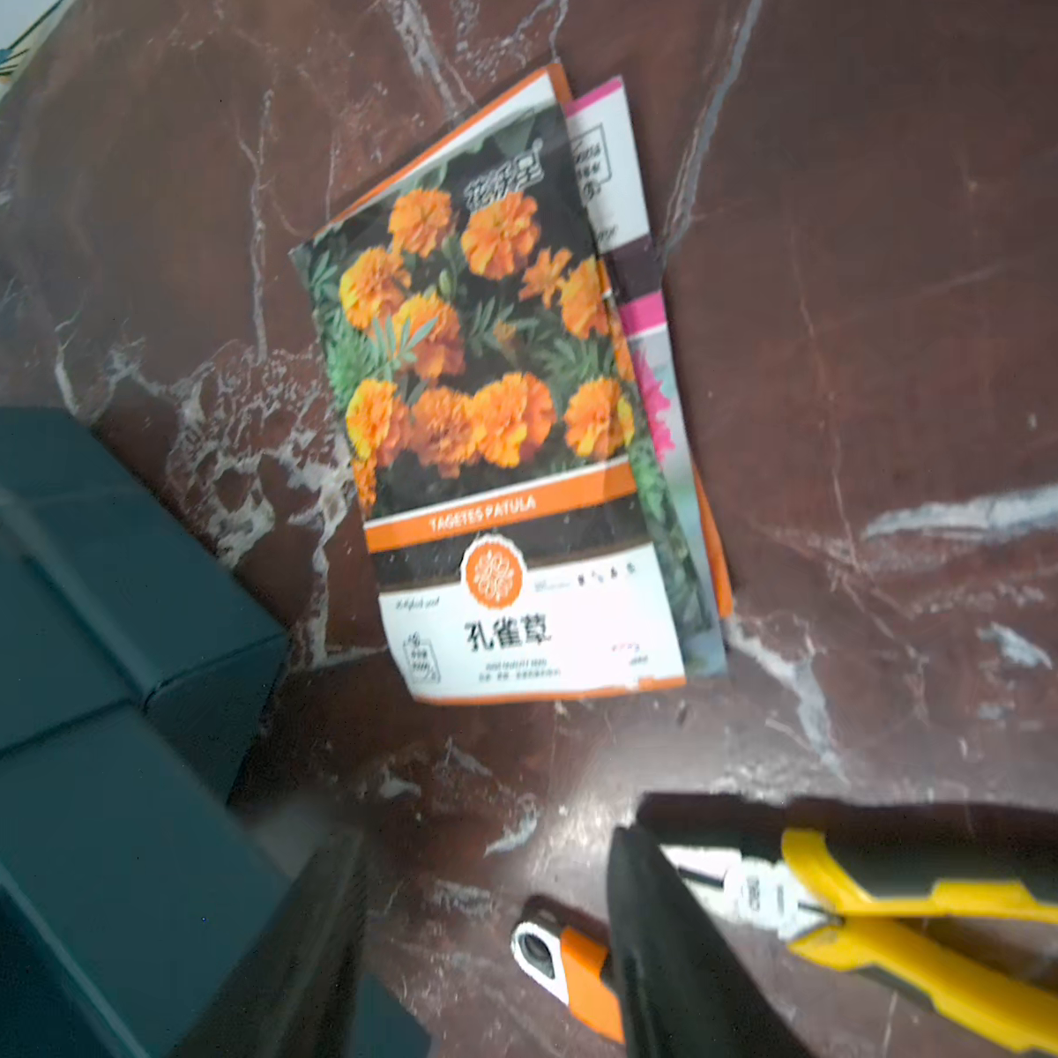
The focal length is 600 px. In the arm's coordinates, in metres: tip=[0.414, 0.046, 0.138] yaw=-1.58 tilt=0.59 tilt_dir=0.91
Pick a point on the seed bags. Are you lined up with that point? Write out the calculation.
Seed bags: at (502, 413)
Spot straight below the gripper: (649, 653)
Gap right in the image: about -0.051 m
Gap up in the image: about 0.072 m
Image right, in the arm's axes = (cos(yaw), sin(yaw)) = (cos(-1.58), sin(-1.58)) = (-0.009, -1.000)
Image up, in the arm's axes = (-sin(yaw), cos(yaw)) = (1.000, -0.009)
Move = gap right * image right + gap up * image up = -0.051 * (-0.009, -1.000) + 0.072 * (1.000, -0.009) = (0.072, 0.050) m
New position = tip + move = (0.414, 0.046) + (0.072, 0.050) = (0.486, 0.096) m
Length of the move = sqrt(0.072^2 + 0.050^2) = 0.088 m
Lined up (within 0.02 m)? 0.088 >= 0.02, so no
